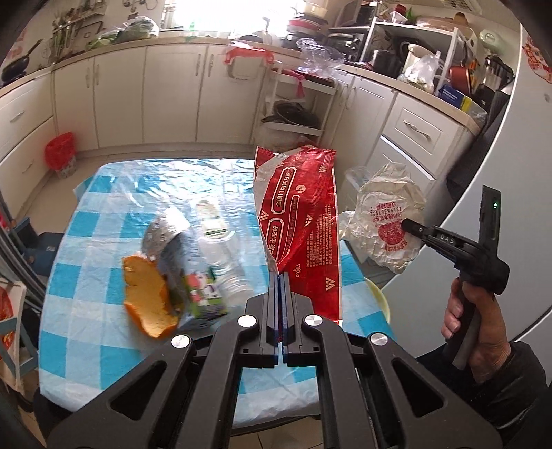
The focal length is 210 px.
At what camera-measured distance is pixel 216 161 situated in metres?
0.47

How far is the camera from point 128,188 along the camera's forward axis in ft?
1.12

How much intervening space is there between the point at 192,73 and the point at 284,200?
1.25m

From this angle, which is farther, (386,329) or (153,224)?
(386,329)

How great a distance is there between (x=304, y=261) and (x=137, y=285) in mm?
204

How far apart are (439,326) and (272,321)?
0.63 metres

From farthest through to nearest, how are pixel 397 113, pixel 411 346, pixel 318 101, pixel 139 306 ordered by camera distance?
pixel 318 101 > pixel 397 113 > pixel 411 346 > pixel 139 306

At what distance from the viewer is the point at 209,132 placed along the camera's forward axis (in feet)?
4.07

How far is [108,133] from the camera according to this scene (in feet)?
3.23

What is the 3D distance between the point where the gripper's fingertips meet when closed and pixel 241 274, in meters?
0.11

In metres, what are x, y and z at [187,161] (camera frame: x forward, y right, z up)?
(0.447, -0.199, 0.145)

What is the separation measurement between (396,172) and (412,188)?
35 millimetres

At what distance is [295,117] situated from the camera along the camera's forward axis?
1135 millimetres

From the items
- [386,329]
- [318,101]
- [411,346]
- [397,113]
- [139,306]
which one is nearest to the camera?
[139,306]

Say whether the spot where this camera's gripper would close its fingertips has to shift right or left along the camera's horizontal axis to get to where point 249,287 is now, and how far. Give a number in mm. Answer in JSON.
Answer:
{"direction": "left", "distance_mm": 27}

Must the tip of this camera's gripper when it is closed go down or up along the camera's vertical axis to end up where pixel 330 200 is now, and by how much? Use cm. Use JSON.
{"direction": "up", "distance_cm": 5.2}

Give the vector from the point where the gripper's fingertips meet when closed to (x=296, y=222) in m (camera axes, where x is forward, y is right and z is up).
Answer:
(0.008, 0.015, 0.036)

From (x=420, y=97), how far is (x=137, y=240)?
91.9 cm

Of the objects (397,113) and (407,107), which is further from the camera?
(397,113)

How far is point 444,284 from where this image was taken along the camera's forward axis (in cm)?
41.6

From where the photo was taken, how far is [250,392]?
0.17m

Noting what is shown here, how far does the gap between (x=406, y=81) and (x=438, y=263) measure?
0.69m

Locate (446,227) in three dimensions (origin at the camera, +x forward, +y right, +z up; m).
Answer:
(0.419, 0.447, -0.008)

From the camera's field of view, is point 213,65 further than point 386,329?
Yes

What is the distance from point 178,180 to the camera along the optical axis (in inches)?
15.46

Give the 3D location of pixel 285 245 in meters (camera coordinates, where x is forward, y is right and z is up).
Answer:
(0.133, 0.007, -0.013)

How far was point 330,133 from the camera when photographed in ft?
3.68
